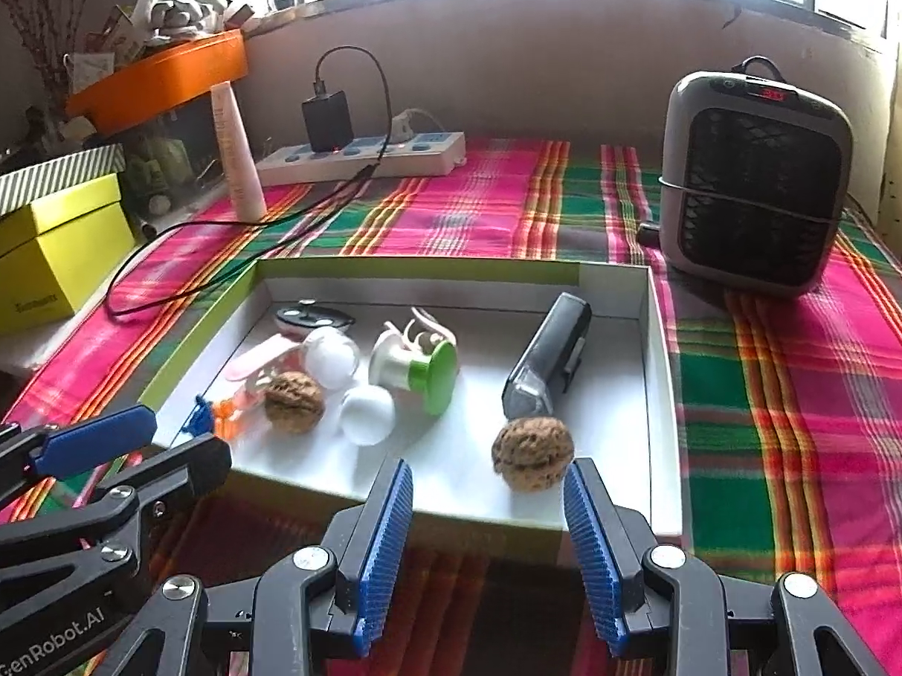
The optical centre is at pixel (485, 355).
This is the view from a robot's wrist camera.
- Where is the grey heater located with respect to the camera? Answer as x, y, z in mm, with axes x right, y down, z forward.
= (152, -95, 210)
- Suppose the camera sits at the origin with axes x right, y down, z forward. Where, in mm, is the white knob?
= (-49, 25, 188)
